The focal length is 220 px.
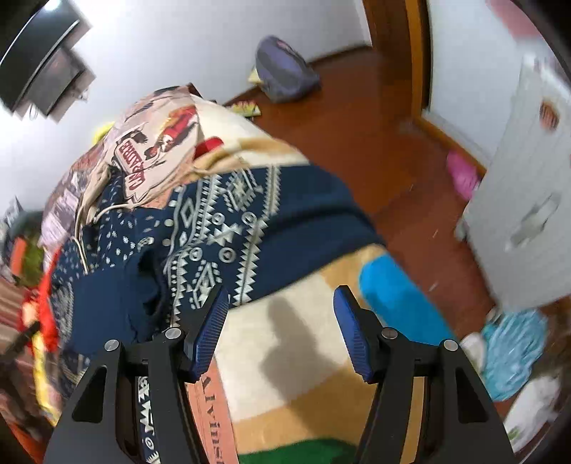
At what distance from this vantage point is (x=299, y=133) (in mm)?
1002

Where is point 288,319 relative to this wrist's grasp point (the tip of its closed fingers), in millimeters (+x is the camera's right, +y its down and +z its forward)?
(6, 25, 26)

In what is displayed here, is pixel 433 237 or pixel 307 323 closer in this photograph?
pixel 307 323

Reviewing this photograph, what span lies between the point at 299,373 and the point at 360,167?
828mm

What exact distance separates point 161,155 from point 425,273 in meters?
0.780

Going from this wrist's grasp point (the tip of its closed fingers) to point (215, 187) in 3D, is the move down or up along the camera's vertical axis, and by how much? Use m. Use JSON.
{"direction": "up", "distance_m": 0.088}

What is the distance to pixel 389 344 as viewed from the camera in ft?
0.212

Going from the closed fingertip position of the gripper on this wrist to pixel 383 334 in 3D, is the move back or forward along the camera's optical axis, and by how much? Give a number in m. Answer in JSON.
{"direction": "back", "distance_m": 0.059}

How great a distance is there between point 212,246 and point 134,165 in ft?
1.429

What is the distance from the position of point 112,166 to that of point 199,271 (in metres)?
0.444

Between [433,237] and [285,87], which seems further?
[285,87]

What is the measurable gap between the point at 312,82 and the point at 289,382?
1411mm

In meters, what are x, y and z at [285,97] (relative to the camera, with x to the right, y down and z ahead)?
(0.039, -0.811, 1.102)

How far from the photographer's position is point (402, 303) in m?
0.143

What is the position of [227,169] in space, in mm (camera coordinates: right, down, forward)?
(-63, -81, 256)

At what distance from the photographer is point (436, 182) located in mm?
661

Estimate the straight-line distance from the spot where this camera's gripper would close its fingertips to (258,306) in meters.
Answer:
0.042

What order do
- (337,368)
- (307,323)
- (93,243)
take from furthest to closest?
(93,243), (307,323), (337,368)

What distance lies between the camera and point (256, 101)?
128.4cm

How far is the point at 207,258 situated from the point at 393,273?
156 mm

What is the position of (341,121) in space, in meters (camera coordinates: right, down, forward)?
(0.311, -0.569, 0.955)

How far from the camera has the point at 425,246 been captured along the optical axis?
1.940ft

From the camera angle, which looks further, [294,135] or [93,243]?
[294,135]

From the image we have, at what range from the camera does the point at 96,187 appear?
0.337 meters

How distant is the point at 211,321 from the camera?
8.7 cm

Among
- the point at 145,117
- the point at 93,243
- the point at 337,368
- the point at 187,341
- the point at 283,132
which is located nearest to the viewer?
the point at 187,341

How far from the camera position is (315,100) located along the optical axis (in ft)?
3.627
